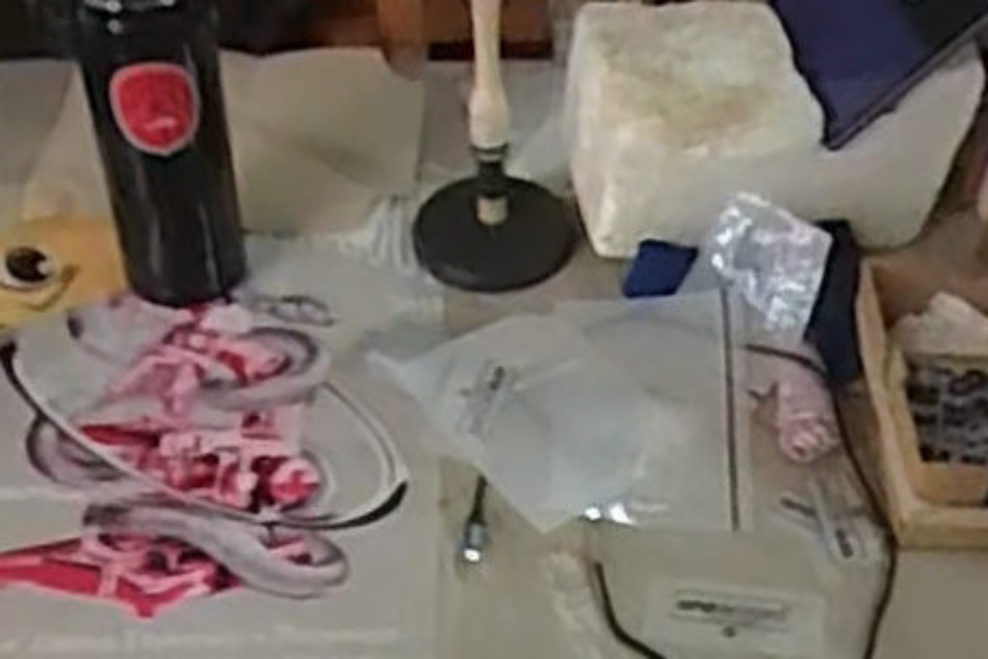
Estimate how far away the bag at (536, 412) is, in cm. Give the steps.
Edges: (372, 358), (736, 330)
Actual size: about 21.9 cm
Size in pixels = sqrt((736 - 372)^2 + (358 - 330)^2) = 365 px
Focal length: about 1520 px
Distance = focal length * actual size / size in pixels = 1520 * 21.9 / 365 = 91.2 cm
